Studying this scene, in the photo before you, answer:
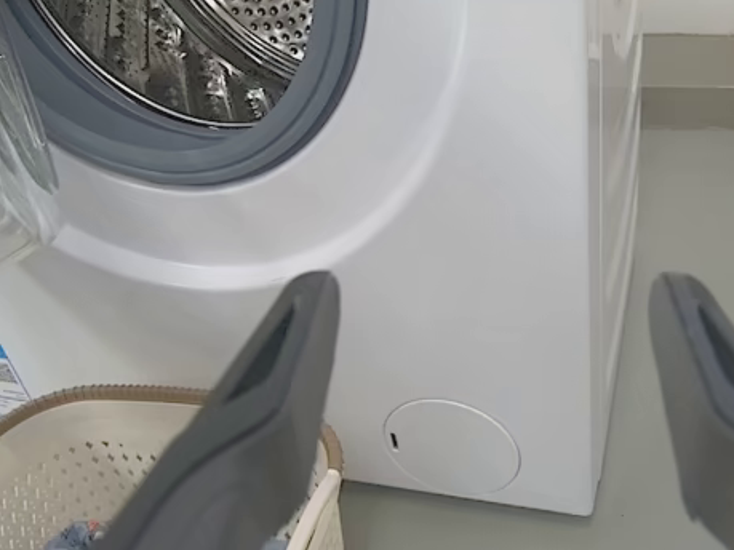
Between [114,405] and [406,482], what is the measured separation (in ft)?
0.758

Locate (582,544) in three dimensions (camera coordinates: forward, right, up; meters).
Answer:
(0.606, 0.160, -0.200)

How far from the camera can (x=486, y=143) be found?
436 millimetres

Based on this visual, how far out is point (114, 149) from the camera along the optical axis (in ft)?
1.868

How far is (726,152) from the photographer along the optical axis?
40.79 inches

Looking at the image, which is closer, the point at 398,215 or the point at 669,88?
the point at 398,215

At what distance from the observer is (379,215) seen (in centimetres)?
50.4

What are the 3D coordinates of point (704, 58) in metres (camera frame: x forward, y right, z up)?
(1.112, 0.501, 0.320)

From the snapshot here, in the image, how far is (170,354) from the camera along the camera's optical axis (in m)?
0.648

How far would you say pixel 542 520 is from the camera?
24.69 inches

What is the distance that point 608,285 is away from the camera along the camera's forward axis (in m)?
0.553

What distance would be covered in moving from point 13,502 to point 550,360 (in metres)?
0.409

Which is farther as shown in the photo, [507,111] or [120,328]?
[120,328]

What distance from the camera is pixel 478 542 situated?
0.626 meters

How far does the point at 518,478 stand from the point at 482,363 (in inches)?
4.32

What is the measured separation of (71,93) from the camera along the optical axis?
1.886 feet

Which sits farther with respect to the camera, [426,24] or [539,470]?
[539,470]

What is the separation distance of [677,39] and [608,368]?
2.583ft

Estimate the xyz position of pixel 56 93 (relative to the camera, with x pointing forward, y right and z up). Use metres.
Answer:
(0.571, -0.217, 0.127)

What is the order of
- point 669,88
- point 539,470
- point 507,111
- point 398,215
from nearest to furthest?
point 507,111, point 398,215, point 539,470, point 669,88

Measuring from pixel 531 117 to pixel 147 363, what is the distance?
1.280 feet

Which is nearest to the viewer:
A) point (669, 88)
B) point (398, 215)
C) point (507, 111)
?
point (507, 111)

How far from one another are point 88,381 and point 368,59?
1.319 feet
